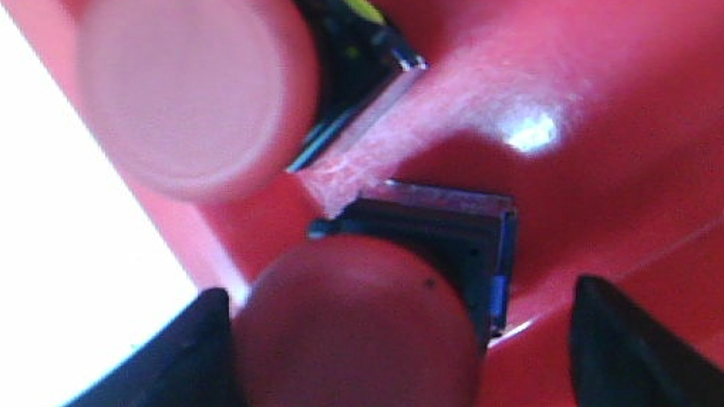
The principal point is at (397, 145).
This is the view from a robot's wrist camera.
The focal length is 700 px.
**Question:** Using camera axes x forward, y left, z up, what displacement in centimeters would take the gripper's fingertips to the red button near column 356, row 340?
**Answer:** [-1.8, 0.9, 0.5]

